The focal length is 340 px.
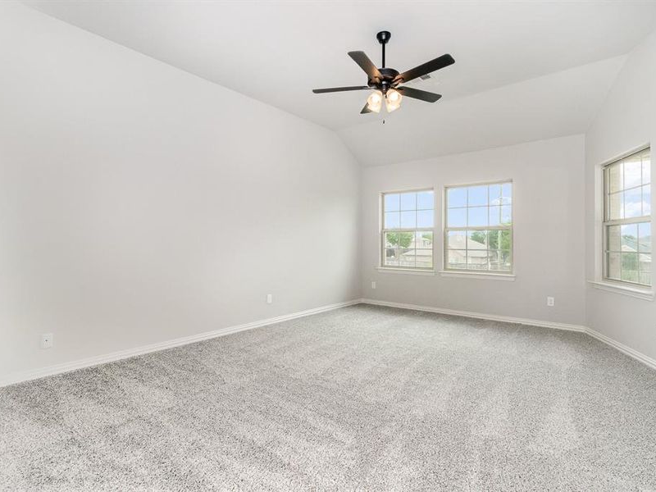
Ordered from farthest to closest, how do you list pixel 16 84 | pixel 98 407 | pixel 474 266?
pixel 474 266 → pixel 16 84 → pixel 98 407

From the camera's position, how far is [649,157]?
321 centimetres

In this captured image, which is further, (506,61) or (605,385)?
(506,61)

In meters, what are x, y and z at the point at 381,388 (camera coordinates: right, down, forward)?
(0.42, 1.10, 2.64)

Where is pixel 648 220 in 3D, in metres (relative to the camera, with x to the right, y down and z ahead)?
(3.05, -0.24, 3.20)

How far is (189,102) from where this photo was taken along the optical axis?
3.88m

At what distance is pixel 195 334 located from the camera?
12.9 feet

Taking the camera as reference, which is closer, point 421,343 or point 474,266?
point 421,343

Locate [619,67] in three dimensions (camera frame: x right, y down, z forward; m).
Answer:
(2.99, -1.83, 3.45)

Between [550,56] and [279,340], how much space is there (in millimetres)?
4135

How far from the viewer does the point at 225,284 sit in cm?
425

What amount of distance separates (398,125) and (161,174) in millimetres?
3446

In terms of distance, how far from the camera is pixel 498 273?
5.07m

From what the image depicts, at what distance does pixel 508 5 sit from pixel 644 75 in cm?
161

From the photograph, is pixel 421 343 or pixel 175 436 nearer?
pixel 175 436

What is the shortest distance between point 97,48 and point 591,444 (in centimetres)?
481

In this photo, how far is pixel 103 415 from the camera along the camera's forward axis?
87.8 inches

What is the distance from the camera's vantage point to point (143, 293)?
351cm

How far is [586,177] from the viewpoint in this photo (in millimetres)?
4310

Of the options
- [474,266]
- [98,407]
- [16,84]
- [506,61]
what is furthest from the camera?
[474,266]

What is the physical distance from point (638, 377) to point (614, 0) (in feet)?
9.84

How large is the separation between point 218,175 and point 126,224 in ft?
3.96

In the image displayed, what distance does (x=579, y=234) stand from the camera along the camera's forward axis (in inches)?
173
